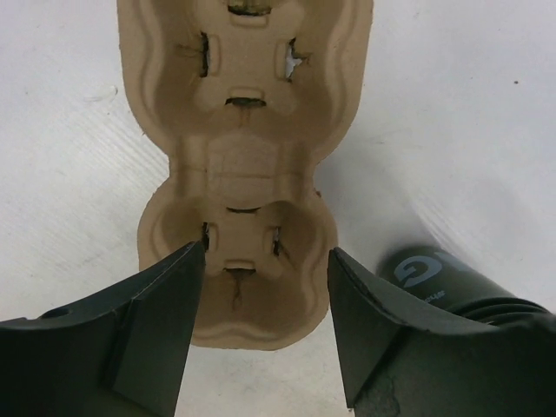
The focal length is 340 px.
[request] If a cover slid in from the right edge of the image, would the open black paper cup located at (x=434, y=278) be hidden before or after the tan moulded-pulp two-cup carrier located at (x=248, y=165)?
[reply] before
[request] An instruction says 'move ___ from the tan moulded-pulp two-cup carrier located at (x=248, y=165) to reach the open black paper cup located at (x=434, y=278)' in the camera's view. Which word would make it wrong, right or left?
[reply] left
